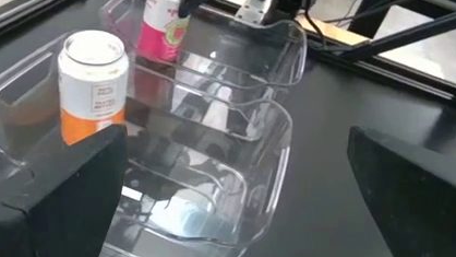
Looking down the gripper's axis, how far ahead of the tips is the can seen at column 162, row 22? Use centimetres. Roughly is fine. 39
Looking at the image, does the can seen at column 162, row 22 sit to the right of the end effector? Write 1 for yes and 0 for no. 0
